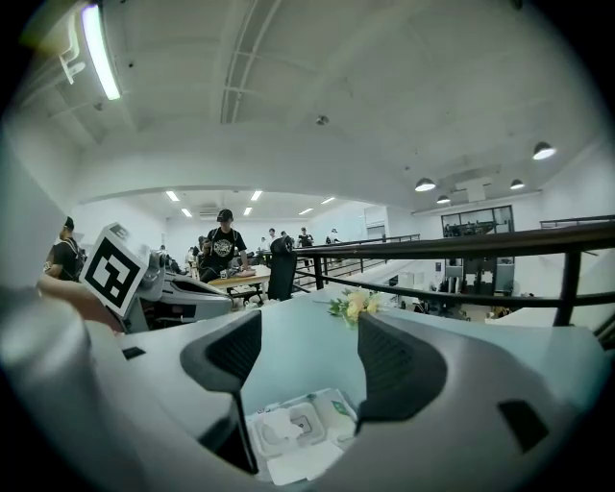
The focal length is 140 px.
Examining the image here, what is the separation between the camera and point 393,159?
3.49 metres

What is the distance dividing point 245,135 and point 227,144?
0.40m

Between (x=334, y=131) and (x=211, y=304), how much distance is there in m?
3.72

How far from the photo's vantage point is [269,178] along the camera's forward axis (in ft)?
8.11

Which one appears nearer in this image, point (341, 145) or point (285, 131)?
point (285, 131)

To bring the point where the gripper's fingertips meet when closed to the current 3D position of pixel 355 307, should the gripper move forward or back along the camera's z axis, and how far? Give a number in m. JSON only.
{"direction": "forward", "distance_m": 0.358}

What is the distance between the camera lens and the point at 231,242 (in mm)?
1857

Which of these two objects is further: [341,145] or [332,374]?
[341,145]

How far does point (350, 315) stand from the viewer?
0.46 metres

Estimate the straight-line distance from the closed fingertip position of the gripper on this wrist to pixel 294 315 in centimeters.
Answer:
53.9

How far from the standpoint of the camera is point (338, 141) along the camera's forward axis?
302.3 cm

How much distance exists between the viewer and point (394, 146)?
9.933 feet

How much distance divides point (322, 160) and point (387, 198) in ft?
9.49

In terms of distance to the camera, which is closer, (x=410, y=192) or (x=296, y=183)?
(x=296, y=183)

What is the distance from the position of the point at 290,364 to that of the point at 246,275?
1505 mm

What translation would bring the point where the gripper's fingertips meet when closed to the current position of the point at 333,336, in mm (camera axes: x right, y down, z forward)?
(87, 236, 298)

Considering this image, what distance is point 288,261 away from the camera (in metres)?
1.23

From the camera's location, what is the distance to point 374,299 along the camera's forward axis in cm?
54.1

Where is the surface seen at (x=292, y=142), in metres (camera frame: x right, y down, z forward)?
(-0.317, -2.066, 2.586)

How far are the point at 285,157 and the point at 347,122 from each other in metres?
1.53

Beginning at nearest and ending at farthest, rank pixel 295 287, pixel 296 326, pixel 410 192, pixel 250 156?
pixel 296 326 → pixel 295 287 → pixel 250 156 → pixel 410 192

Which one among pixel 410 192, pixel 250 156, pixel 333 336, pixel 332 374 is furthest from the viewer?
pixel 410 192

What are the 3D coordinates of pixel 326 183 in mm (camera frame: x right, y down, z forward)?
(413, -1405, 3162)

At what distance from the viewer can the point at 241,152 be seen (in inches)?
84.49

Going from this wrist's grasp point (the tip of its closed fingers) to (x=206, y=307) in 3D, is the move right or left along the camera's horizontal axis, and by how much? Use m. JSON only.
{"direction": "left", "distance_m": 0.126}

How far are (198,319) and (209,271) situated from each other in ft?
5.63

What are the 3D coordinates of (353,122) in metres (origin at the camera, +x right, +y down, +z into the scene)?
(0.950, -2.579, 2.464)
